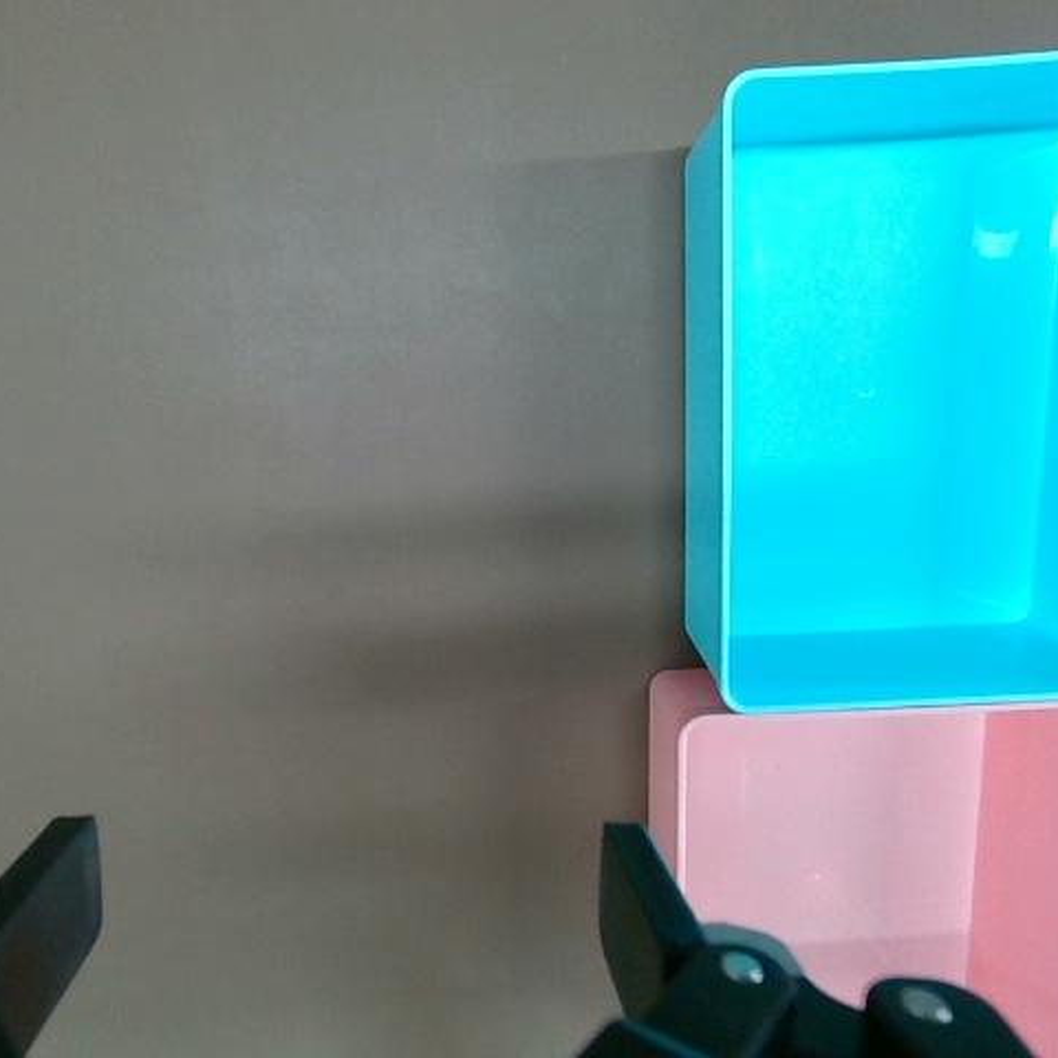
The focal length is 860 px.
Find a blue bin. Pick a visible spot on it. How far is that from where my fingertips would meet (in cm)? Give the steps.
Where the fingertips would meet: pixel (359, 843), depth ≈ 16.4 cm
Blue bin: pixel (902, 221), depth ≈ 50.1 cm
Forward = object depth − fingertip depth = 50.1 − 16.4 = 33.7 cm
Right of the fingertips ≈ 29.9 cm
Down from the fingertips ≈ -24.4 cm
Distance = √(forward² + right² + down²) = √(33.7² + 29.9² + (-24.4)²) = 51.2 cm
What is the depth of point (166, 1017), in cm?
60.2
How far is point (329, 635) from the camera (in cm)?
55.2
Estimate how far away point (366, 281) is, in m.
0.515
